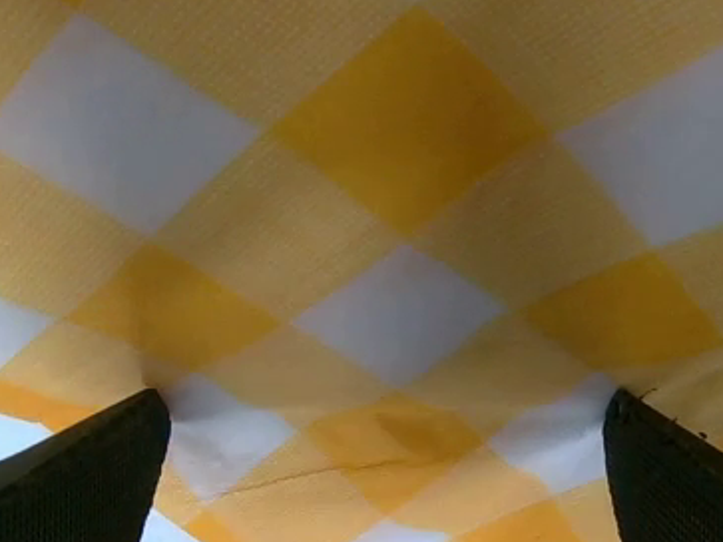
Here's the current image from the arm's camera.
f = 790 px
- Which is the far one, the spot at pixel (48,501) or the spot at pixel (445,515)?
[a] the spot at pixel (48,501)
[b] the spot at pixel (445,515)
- [b]
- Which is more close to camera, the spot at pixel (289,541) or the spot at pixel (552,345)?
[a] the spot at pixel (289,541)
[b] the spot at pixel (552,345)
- [b]
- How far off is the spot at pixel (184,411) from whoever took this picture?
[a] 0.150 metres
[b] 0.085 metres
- [a]
